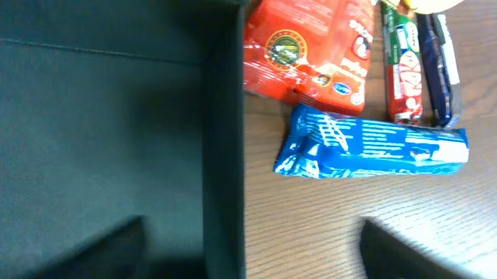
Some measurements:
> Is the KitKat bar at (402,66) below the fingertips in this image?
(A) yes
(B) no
B
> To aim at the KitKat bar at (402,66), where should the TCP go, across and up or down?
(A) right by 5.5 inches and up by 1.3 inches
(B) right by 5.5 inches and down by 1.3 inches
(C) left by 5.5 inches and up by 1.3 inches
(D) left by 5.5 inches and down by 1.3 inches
A
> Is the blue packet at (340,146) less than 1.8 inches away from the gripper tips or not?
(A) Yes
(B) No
B
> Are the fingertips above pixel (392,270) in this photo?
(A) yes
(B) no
A
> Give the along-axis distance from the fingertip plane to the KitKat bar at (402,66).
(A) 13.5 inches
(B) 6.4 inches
B
